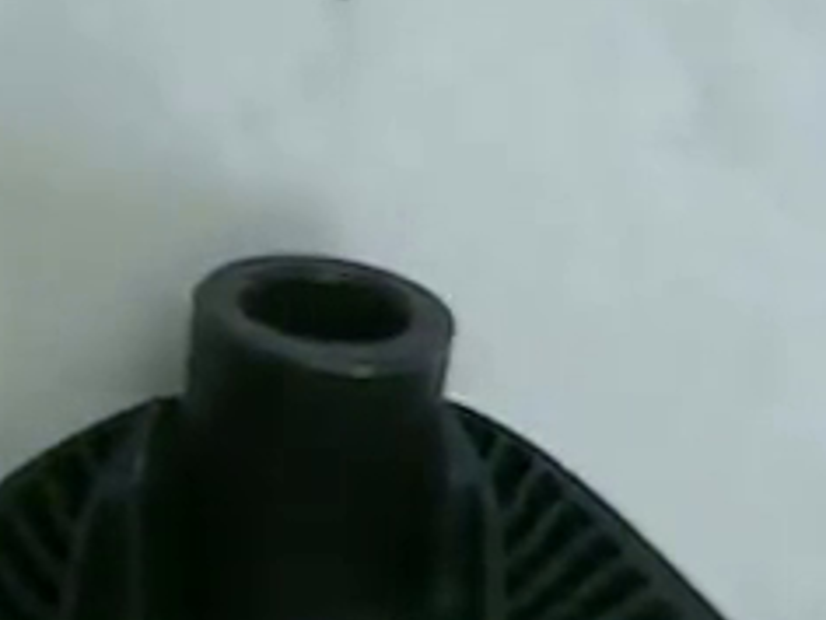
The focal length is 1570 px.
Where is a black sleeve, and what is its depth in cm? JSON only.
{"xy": [323, 380], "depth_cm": 10.9}
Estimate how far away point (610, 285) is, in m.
0.124
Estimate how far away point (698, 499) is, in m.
0.129
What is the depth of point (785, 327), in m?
0.125
